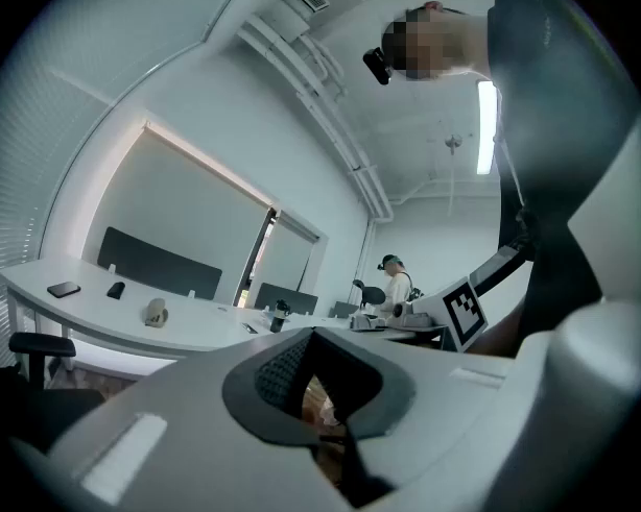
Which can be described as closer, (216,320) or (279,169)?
(216,320)

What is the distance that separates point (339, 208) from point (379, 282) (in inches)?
63.90

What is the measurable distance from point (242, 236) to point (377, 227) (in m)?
2.819

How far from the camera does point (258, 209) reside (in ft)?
4.665

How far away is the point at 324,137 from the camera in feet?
5.820

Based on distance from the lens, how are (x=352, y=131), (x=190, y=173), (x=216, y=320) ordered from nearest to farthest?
(x=216, y=320) < (x=190, y=173) < (x=352, y=131)

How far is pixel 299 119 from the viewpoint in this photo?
59.06 inches

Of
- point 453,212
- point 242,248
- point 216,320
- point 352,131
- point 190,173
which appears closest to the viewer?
point 216,320

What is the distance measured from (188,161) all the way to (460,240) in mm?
3876

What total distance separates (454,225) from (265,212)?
323.9 centimetres

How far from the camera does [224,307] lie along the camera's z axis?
3.349 ft

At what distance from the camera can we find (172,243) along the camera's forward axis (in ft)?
2.885

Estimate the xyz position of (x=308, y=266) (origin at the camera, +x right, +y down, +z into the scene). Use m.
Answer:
(-0.161, 0.141, 2.104)

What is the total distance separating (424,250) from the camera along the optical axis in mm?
2656

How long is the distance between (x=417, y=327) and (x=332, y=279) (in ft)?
6.964

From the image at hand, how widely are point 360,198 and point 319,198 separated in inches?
48.66

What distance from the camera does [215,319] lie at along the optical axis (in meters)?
0.751

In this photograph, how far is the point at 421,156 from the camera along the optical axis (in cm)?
214.6

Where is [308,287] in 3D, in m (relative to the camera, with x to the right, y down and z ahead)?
(-0.152, 0.401, 1.982)

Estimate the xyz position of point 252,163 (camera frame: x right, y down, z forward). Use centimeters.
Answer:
(-58.1, -79.9, 116.2)

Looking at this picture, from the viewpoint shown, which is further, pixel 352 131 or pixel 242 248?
pixel 352 131

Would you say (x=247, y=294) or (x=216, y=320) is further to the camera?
(x=247, y=294)

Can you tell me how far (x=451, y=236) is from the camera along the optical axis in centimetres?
244.7
